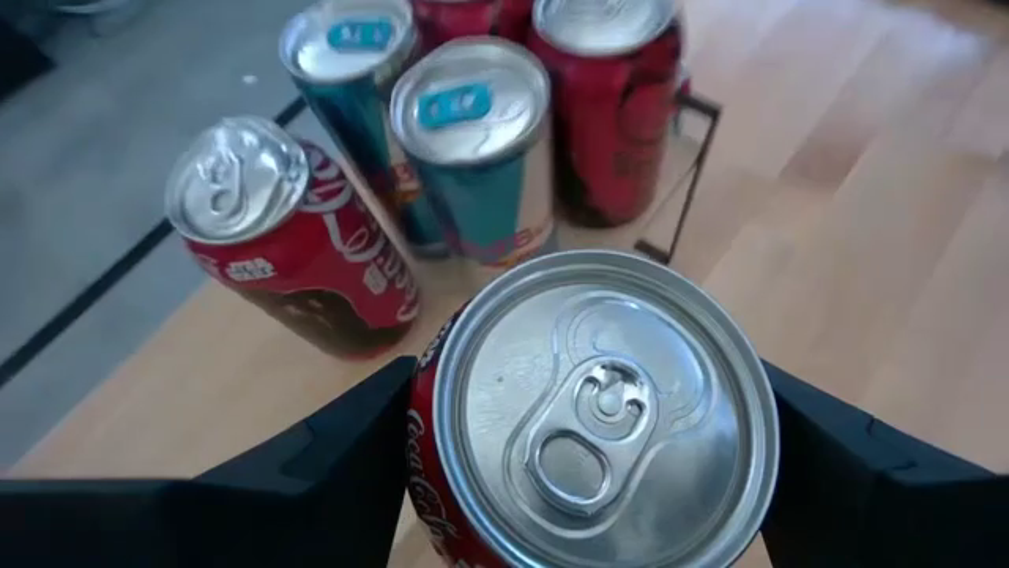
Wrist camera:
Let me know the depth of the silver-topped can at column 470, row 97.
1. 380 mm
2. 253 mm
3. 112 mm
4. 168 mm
4

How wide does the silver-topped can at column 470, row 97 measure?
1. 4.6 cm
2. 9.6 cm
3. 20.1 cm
1

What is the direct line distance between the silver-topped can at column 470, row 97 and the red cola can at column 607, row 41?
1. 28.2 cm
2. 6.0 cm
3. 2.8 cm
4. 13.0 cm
2

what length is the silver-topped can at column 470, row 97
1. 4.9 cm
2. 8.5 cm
2

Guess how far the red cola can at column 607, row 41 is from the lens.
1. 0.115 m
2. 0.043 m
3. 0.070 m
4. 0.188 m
4

